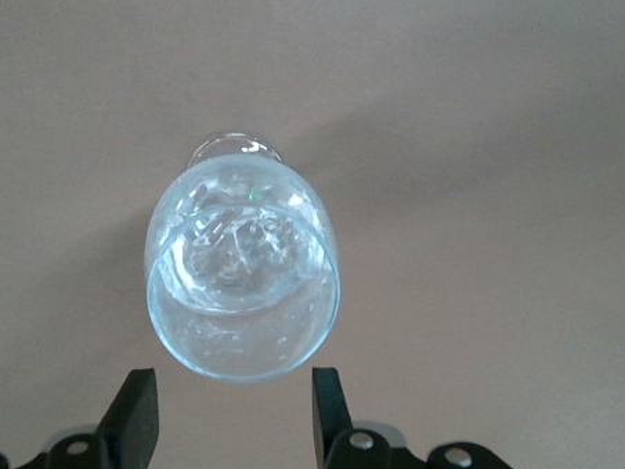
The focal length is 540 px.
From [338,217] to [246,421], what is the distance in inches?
6.79

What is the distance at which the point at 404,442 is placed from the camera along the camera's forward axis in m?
0.43

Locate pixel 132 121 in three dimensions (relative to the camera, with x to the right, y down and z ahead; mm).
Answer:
(-119, -75, 340)

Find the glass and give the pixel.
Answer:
(244, 323)

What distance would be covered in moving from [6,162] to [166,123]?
0.11 m

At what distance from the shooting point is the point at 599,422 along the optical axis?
1.502ft

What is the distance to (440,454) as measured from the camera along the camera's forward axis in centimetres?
11.4

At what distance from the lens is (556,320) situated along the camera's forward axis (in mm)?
427

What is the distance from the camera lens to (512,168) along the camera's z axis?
15.29 inches

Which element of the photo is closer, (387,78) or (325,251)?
(325,251)

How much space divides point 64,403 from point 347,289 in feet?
0.73

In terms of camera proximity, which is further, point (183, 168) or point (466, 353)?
point (466, 353)

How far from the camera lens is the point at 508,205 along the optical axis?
0.40m

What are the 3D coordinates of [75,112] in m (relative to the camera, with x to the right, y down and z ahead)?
(-0.155, -0.079, 0.333)

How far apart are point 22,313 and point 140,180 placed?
0.13 m

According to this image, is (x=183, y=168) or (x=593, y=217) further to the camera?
(x=593, y=217)

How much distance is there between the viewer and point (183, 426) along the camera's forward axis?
407mm

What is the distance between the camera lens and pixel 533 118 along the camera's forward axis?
0.38 meters
